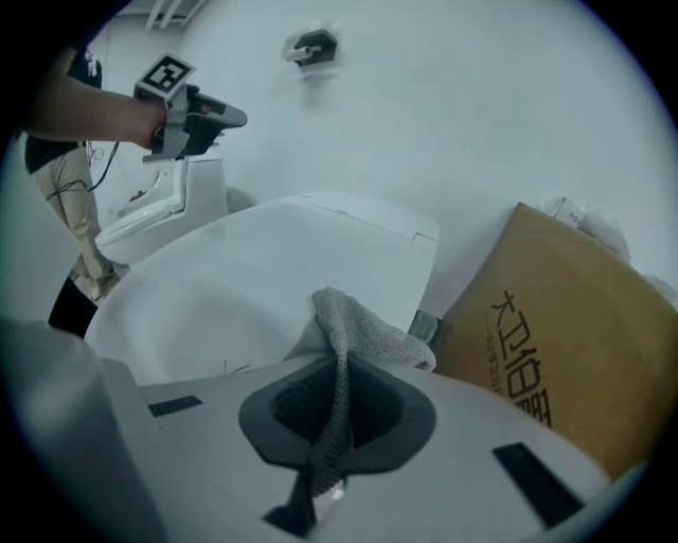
<question>How far from the camera would you say point [314, 217] is? Measure in m.</question>
<answer>0.333 m</answer>
<question>Is point [338, 402] less than 0.04 m out from the lens?</question>
<answer>no</answer>
<question>i need the depth for point [279, 250]
Measure in m.</question>
<answer>0.229 m</answer>
<question>Given point [398, 192] and point [225, 141], return the one closer to the camera.</question>
<answer>point [398, 192]</answer>
<question>Checking: how far is point [479, 337] from my camera right now? Measure in m.</question>
<answer>0.349 m</answer>
<question>What distance is point [449, 176] from the camera at? Measure in m.</question>
<answer>0.413 m</answer>
